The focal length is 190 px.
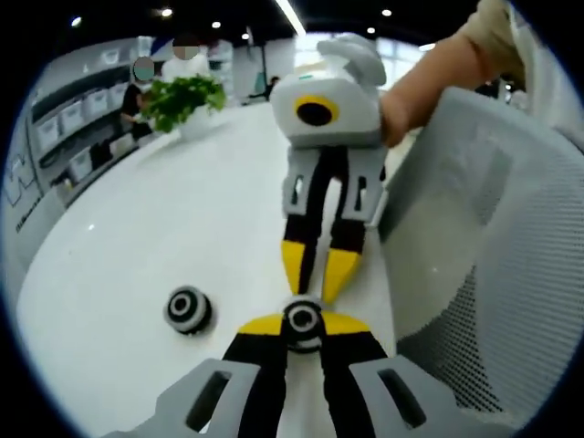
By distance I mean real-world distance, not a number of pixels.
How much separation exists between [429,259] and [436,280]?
2.4cm

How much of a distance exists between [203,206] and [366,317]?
0.831ft

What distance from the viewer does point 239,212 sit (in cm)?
24.7

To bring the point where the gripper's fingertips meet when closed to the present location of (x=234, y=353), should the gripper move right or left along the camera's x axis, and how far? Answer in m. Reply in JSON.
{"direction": "left", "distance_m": 0.030}

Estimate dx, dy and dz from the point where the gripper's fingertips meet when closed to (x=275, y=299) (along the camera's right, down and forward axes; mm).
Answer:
(-24, 4, 38)

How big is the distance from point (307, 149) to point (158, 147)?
3.011 feet

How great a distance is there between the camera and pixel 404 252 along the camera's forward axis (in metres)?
0.19

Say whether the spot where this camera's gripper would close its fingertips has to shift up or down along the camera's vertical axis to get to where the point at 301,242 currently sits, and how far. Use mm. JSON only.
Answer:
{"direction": "up", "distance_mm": 45}

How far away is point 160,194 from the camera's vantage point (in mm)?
310

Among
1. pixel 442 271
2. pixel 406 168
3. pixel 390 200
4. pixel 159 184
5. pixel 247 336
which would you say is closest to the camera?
pixel 247 336

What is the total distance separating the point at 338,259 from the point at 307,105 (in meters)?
0.10

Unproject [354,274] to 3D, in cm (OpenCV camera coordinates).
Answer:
(5.0, 4.5, 16.9)

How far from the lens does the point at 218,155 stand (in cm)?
43.3

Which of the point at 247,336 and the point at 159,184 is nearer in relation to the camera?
the point at 247,336

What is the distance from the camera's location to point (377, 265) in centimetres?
17.4

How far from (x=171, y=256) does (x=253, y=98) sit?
1909mm

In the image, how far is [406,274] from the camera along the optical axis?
181 mm

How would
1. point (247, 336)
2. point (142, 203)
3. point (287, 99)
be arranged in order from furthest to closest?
point (142, 203) → point (287, 99) → point (247, 336)

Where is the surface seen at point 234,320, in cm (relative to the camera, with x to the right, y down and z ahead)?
(-5.4, 7.8, 13.9)

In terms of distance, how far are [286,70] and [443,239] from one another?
478.3cm

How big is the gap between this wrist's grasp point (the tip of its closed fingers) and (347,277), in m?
0.04

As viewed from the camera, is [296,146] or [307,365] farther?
[296,146]

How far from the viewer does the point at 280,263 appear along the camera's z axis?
18.3 cm

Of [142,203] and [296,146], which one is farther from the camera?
[142,203]

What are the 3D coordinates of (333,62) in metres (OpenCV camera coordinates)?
(0.021, -0.100, 0.088)

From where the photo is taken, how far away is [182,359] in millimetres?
107

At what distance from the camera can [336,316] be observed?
0.10 m
